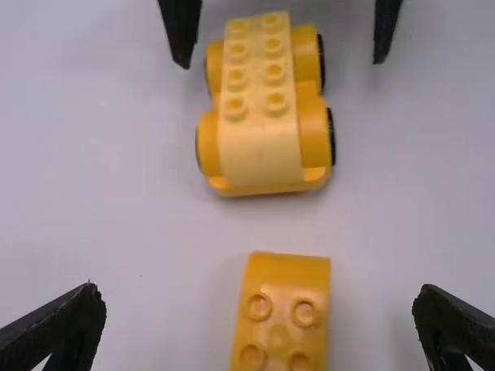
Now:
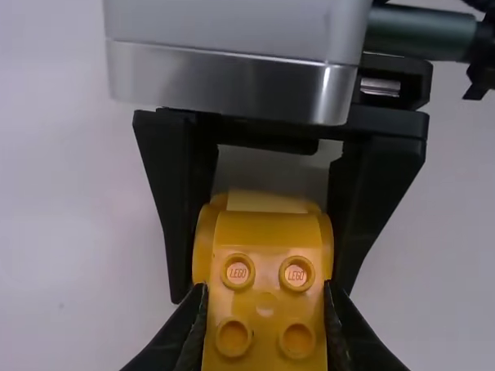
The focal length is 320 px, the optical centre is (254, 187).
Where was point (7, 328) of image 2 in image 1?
[71, 195]
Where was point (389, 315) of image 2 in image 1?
[377, 137]
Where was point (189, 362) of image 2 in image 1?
on the gripper
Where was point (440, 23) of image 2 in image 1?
moved
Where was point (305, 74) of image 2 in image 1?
moved
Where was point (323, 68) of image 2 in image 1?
out of view
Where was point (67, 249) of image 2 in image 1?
[105, 139]
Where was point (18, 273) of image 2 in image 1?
[73, 160]
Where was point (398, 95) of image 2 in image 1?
out of view
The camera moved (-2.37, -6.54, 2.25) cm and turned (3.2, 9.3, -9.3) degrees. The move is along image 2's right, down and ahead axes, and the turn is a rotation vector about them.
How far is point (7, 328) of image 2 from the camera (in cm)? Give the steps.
Same point in image 1: (71, 195)
Lens distortion: small
Without the rotation = (71, 195) rotated by (-3.2, -9.3, 9.3) degrees = (-6, 177)
Disparity in y = 177 − 328 = -151 px
Pixels from centre = 177 − 187 = -10 px
Depth = (focal length × move down − pixels from centre × move ahead) ÷ disparity = (320 × (-6.54) − (-10) × 2.25) ÷ (-151) = (-2092.8 − (-22.5)) ÷ (-151) = -2070.3 ÷ (-151) = 13.7 cm
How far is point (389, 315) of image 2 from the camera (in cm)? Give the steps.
Same point in image 1: (377, 137)
Lens distortion: small
Without the rotation = (377, 137) rotated by (-3.2, -9.3, 9.3) degrees = (325, 172)
Disparity in y = 172 − 315 = -143 px
Pixels from centre = 172 − 187 = -15 px
Depth = (focal length × move down − pixels from centre × move ahead) ÷ disparity = (320 × (-6.54) − (-15) × 2.25) ÷ (-143) = (-2092.8 − (-33.75)) ÷ (-143) = -2059.05 ÷ (-143) = 14.4 cm
